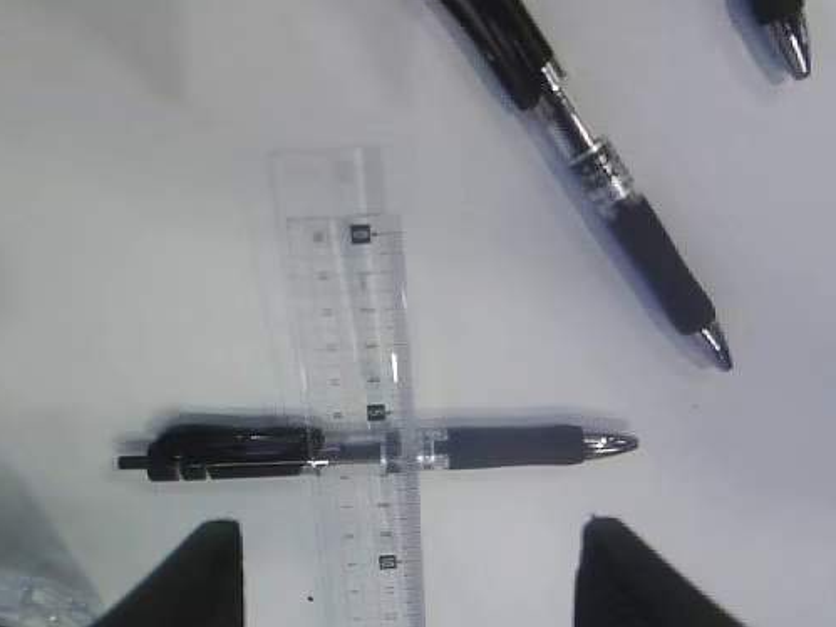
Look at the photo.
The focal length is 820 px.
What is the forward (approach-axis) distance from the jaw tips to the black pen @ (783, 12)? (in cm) Looks like 11.4 cm.
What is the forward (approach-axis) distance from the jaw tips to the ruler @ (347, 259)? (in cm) Looks like 11.8 cm.
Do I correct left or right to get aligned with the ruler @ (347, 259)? left
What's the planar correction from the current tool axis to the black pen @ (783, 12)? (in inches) The alignment correction needed for the black pen @ (783, 12) in the gripper frame is 3.5 in right and 3.1 in up.
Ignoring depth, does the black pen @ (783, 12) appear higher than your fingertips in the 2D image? Yes.
